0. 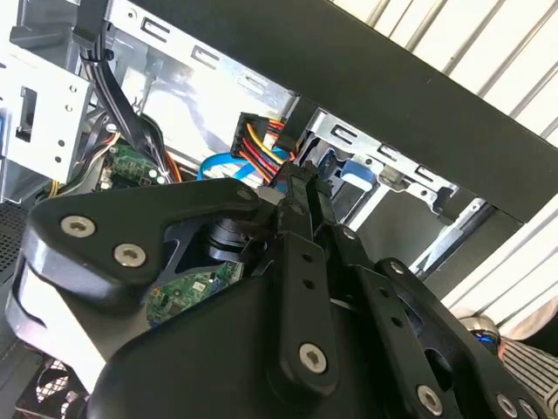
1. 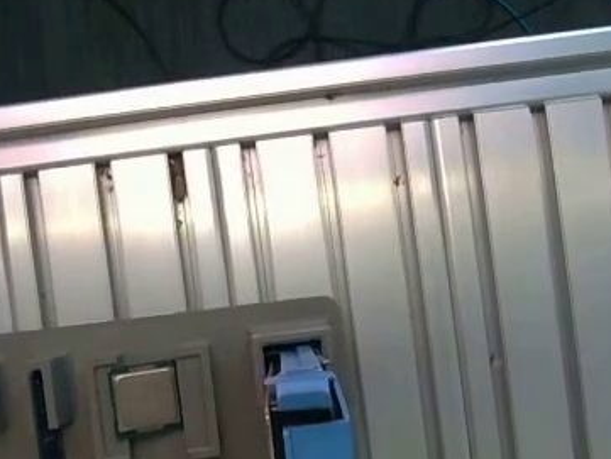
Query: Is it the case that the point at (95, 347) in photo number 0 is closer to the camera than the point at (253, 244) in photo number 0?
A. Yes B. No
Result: A. Yes
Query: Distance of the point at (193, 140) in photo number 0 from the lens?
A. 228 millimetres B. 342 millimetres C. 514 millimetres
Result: B. 342 millimetres
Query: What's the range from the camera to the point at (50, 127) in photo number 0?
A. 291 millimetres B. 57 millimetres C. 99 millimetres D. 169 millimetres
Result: D. 169 millimetres
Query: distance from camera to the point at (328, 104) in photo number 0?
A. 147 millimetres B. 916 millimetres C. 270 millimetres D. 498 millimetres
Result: A. 147 millimetres
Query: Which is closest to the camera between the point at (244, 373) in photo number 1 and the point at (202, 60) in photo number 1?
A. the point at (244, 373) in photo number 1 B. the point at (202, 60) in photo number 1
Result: A. the point at (244, 373) in photo number 1
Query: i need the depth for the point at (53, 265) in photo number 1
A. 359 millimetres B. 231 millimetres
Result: A. 359 millimetres
